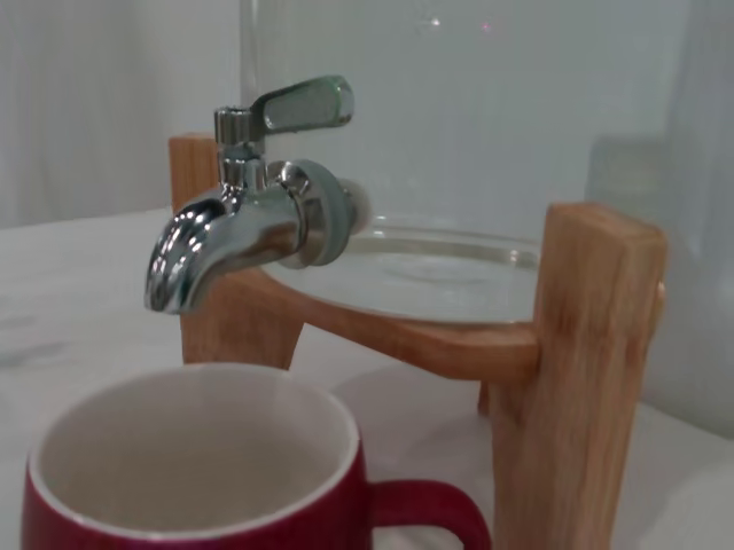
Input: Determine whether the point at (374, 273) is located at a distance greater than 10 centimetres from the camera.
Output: Yes
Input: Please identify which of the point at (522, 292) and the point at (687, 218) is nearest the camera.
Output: The point at (522, 292)
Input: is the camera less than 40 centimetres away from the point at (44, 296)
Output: No
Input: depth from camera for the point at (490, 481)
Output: 30.9 centimetres
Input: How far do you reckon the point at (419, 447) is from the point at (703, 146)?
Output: 20.1 centimetres
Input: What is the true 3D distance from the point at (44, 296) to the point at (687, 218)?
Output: 40.4 centimetres
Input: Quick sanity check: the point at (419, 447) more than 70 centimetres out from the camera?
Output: No
